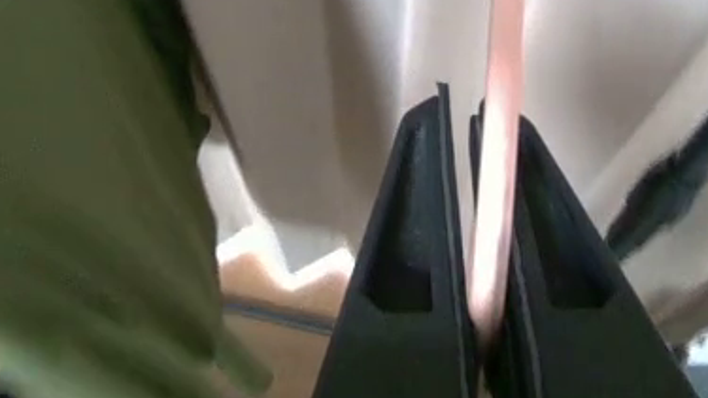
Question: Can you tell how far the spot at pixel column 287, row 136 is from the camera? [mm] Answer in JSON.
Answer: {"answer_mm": 766}

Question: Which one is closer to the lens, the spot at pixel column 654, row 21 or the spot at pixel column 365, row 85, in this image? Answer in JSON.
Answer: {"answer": "spot at pixel column 654, row 21"}

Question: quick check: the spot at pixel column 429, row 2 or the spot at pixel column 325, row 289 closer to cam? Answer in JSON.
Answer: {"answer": "spot at pixel column 429, row 2"}

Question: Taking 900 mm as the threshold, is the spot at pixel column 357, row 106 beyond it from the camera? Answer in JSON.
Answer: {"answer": false}

